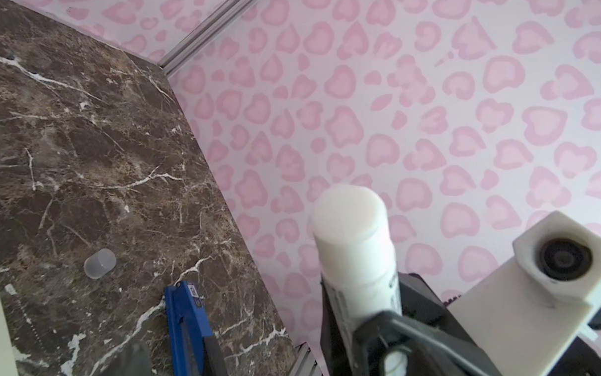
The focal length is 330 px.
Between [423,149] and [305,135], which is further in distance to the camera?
[305,135]

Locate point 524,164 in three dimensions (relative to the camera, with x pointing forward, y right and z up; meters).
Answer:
(0.672, 0.427, 0.044)

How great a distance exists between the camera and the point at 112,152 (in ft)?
1.662

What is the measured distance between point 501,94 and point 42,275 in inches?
30.97

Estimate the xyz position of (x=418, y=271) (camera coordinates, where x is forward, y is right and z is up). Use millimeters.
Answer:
(729, 244, -162)

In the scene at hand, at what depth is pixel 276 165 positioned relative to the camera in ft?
2.612

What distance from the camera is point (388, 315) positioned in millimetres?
117

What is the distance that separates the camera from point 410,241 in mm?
730

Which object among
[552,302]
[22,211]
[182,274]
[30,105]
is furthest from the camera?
[182,274]

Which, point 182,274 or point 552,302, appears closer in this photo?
point 552,302

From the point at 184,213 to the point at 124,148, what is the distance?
0.147 metres

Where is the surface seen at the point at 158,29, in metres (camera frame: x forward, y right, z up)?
(0.725, -0.327, 0.341)

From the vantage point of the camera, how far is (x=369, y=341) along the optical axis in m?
0.118

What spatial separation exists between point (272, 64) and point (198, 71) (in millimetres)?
203

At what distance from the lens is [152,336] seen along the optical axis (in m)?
0.422

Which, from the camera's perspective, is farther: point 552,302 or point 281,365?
point 281,365

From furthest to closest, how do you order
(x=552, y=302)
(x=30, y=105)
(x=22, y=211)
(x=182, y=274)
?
1. (x=182, y=274)
2. (x=30, y=105)
3. (x=22, y=211)
4. (x=552, y=302)

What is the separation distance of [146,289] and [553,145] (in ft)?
2.433

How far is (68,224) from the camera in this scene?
1.266ft

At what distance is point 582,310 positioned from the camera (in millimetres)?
161

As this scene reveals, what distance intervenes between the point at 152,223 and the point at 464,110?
2.040 ft

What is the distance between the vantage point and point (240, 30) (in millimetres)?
801

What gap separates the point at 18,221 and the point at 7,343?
0.118 m
